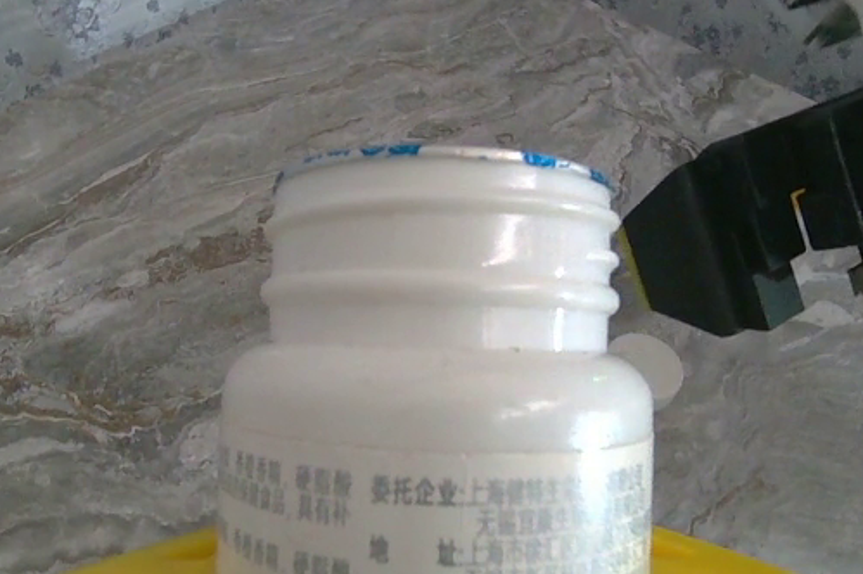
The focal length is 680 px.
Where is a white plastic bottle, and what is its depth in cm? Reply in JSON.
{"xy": [436, 431], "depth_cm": 5.4}
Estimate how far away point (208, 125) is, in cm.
47.0
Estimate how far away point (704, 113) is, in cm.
52.8
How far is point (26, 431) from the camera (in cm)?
31.5
